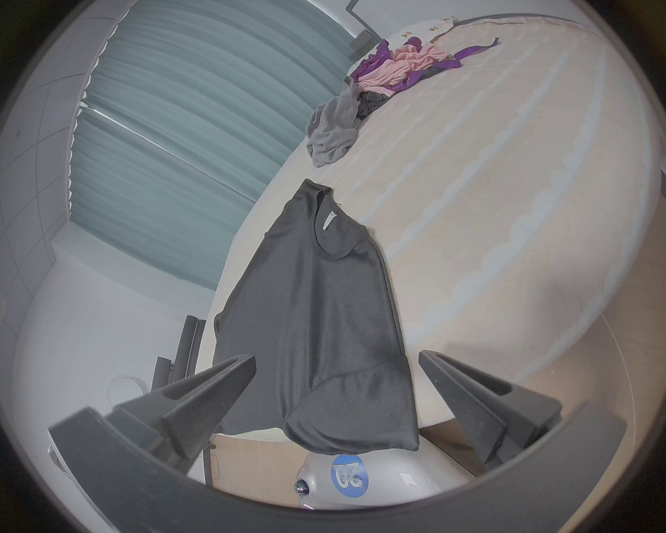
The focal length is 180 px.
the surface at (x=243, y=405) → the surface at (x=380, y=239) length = 14.5 in
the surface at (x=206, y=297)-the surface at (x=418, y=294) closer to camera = the surface at (x=418, y=294)
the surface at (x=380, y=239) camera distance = 7.5 in
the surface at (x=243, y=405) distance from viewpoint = 10.3 in
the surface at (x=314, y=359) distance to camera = 7.2 in
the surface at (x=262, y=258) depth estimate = 17.6 in
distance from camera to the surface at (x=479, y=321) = 3.7 in
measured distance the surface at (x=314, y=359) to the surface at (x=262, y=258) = 13.1 in
